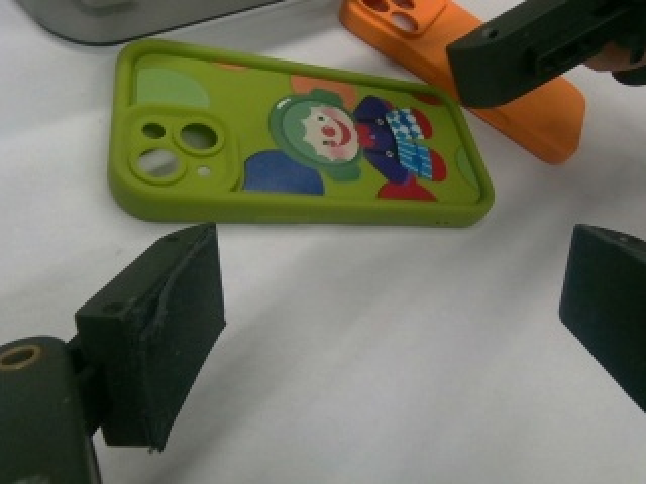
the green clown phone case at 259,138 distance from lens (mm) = 165
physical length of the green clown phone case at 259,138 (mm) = 150
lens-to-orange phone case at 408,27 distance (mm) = 239
